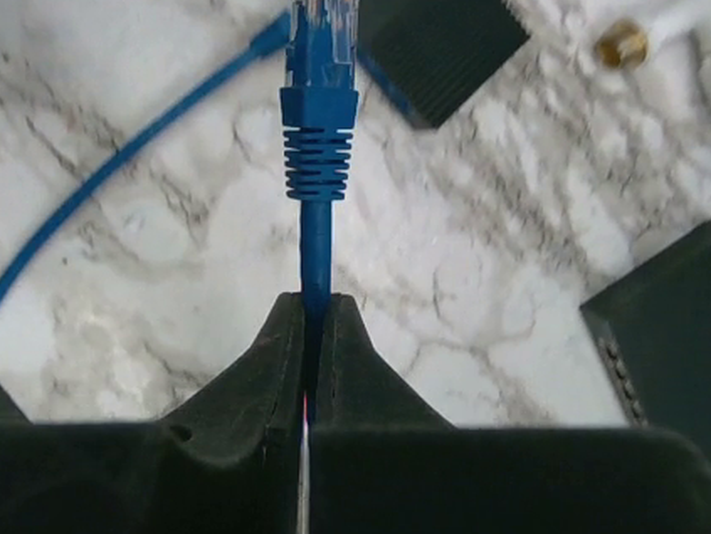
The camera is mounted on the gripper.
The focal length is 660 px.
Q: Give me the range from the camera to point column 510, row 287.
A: ~35.7 centimeters
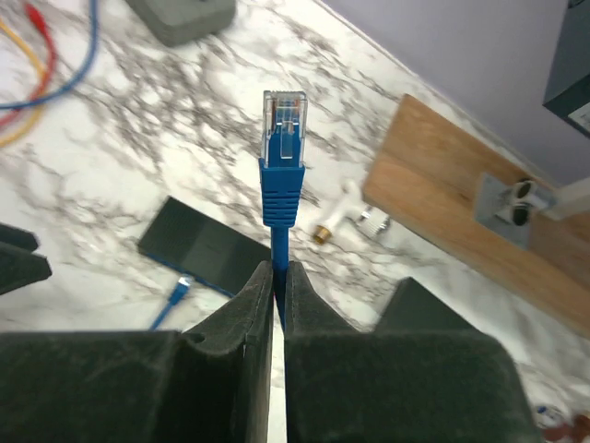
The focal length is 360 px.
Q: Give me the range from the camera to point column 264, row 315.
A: ~9.2 centimeters
